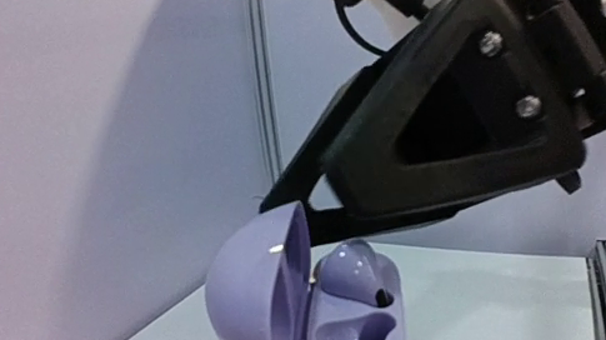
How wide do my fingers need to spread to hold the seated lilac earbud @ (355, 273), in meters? 0.017
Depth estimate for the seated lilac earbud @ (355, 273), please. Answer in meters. 0.088
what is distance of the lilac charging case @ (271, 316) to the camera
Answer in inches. 2.6
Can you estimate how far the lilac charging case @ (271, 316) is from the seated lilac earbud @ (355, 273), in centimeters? 2.7
